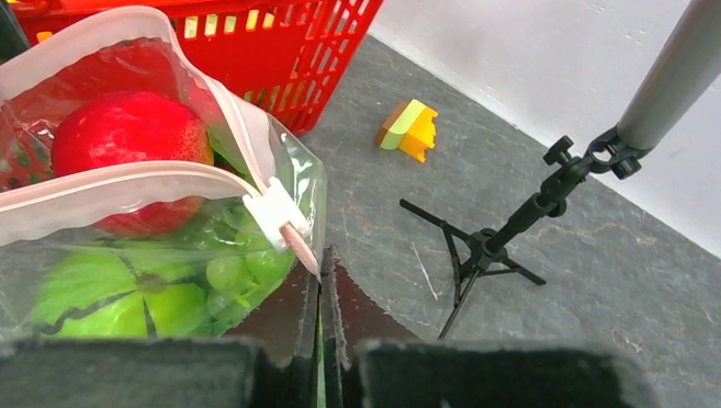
pixel <119, 2> camera depth:
10.9 inches.
greater camera distance (pixel <421, 3>, pixel <628, 341>):
Pixel <421, 3>.
pixel <412, 223> z-depth:
21.9 inches.
closer to camera (pixel <79, 146> vs pixel <466, 337>):
Pixel <79, 146>.
depth reading for pixel <333, 222>:
20.6 inches.
real distance pixel <119, 2> to pixel <421, 3>:
20.3 inches.
pixel <466, 337> / pixel <628, 341> distance:
8.0 inches.
